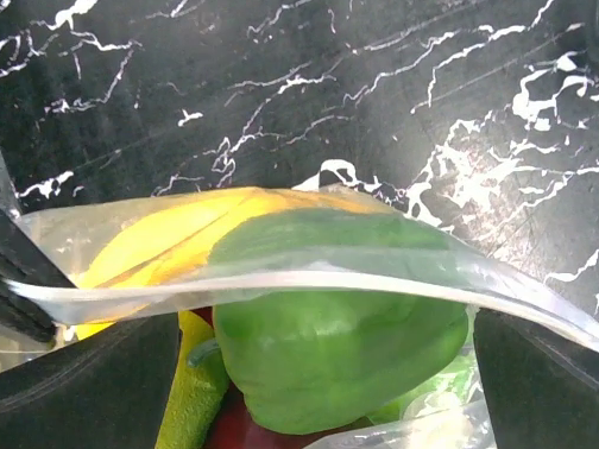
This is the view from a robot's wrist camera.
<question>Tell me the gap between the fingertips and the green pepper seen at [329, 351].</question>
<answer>Roughly 0.5 inches</answer>
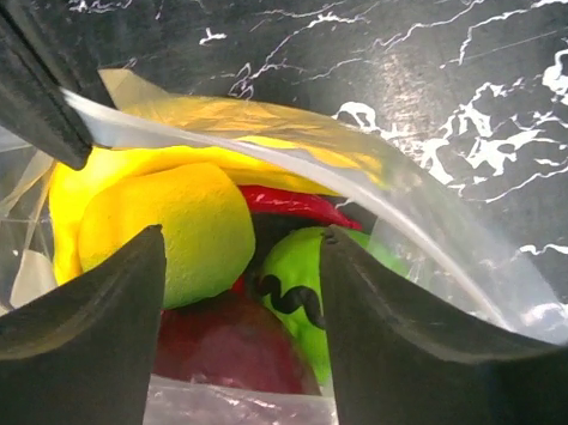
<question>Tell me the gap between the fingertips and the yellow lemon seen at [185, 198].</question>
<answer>Roughly 2.9 inches</answer>
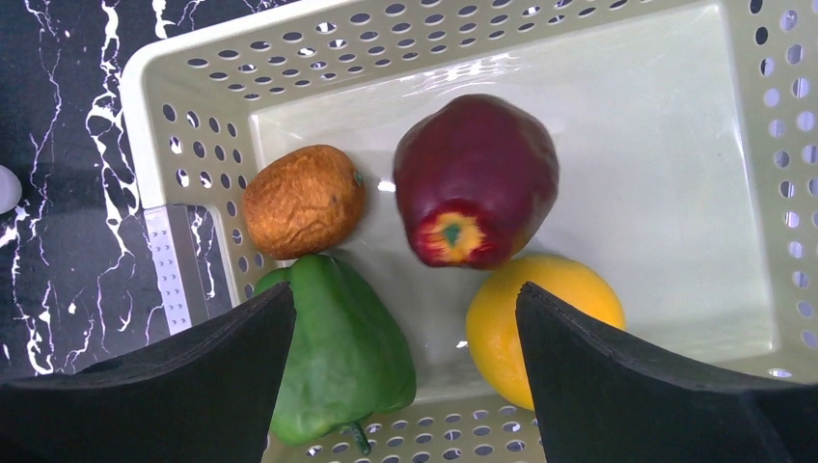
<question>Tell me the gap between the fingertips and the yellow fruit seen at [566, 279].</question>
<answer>Roughly 3.3 inches</answer>
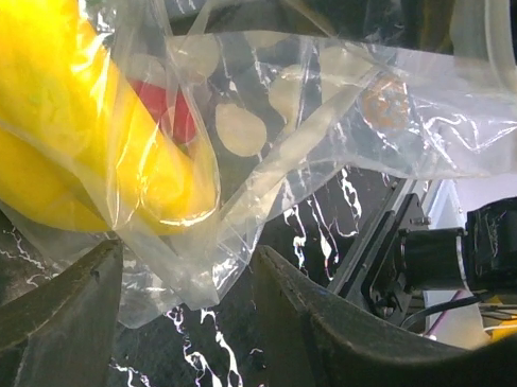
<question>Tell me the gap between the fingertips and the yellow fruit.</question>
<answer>Roughly 2.9 inches</answer>
